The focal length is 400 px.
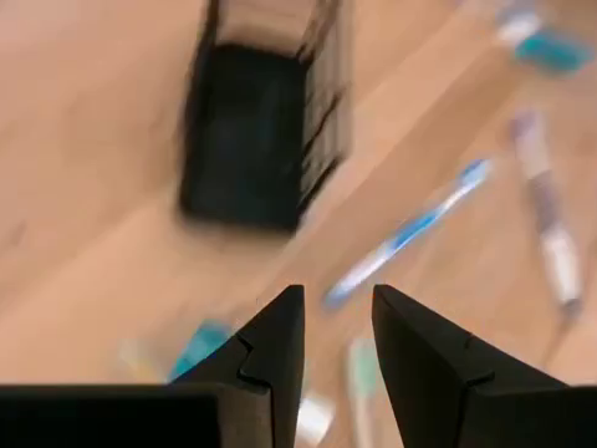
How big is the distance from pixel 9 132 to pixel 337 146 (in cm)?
22.0

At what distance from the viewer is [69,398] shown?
3.5cm

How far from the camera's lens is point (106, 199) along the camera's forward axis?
251 mm

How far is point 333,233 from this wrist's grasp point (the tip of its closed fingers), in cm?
17.6

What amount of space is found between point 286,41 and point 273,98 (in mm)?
71

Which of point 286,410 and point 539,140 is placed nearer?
point 286,410

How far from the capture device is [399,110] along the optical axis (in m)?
0.341

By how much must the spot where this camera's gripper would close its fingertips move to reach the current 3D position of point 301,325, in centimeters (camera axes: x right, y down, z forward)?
(-1.0, 0.2, -2.2)

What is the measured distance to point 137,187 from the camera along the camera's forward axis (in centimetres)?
25.9

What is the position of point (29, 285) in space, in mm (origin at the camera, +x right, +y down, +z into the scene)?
(-151, 35, 224)

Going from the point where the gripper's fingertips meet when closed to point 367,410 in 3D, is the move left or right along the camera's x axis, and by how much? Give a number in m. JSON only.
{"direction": "right", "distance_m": 0.033}

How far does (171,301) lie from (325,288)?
9.8 centimetres

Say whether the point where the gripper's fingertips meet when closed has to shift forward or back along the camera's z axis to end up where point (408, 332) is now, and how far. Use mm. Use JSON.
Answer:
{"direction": "back", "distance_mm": 31}

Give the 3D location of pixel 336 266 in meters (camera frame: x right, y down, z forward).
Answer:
(0.026, 0.029, 0.276)

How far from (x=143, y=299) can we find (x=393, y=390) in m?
0.186

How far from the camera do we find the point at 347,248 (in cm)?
28.3

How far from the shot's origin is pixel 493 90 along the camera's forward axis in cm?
38.2

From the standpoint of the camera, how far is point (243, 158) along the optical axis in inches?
10.77

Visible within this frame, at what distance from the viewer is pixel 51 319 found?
0.221 metres

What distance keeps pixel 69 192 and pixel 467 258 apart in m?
0.281

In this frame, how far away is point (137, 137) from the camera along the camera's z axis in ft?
0.889

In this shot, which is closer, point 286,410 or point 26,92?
point 286,410

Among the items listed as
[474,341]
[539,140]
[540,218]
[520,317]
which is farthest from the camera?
[539,140]

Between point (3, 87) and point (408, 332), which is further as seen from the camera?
point (3, 87)

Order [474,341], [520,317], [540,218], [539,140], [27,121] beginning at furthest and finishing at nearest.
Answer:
[539,140] > [540,218] > [520,317] > [27,121] > [474,341]

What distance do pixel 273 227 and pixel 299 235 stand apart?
2.5 centimetres

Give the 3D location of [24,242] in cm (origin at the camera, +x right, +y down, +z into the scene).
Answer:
(-15.8, 1.0, 23.1)
